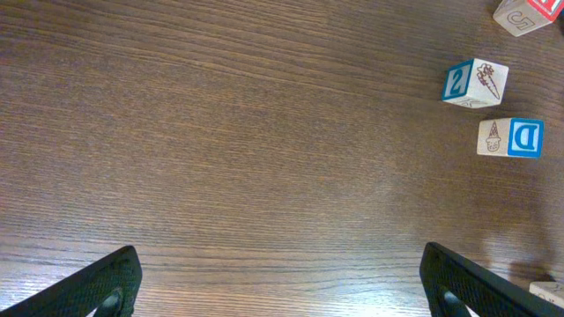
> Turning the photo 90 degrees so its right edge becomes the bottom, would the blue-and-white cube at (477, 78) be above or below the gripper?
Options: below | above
below
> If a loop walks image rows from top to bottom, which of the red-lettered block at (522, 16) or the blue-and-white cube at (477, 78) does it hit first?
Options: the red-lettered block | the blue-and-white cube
the red-lettered block
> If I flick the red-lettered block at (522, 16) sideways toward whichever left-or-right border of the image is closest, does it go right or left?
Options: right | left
right
